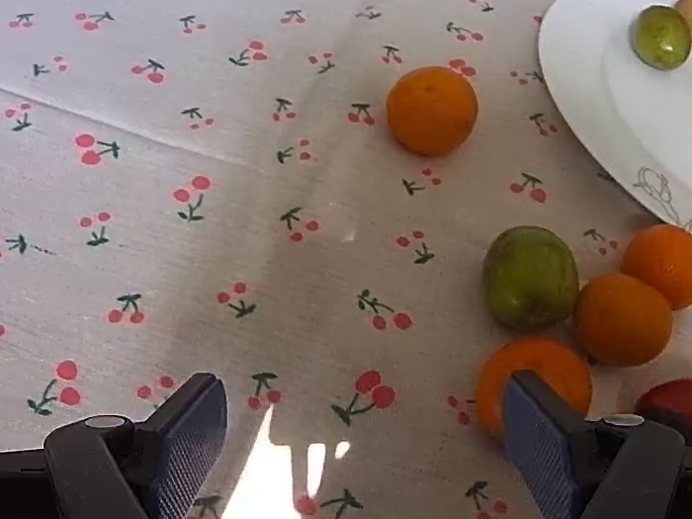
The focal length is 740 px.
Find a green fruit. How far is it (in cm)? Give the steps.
Location: (532, 274)
Endpoints: (481, 279), (578, 279)
Span in pixels = 578 - 481 = 97 px
Physical span ≈ 2.9 cm
Distance from the camera = focal length * physical span / span in pixels = 740 * 2.9 / 97 = 22.1 cm
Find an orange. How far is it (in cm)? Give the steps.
Location: (433, 109)
Endpoints: (386, 111), (477, 111)
Span in pixels = 477 - 386 = 91 px
Physical span ≈ 3.3 cm
Distance from the camera = focal length * physical span / span in pixels = 740 * 3.3 / 91 = 26.8 cm
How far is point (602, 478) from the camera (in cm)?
9.1
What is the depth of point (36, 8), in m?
0.292
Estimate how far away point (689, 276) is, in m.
0.222
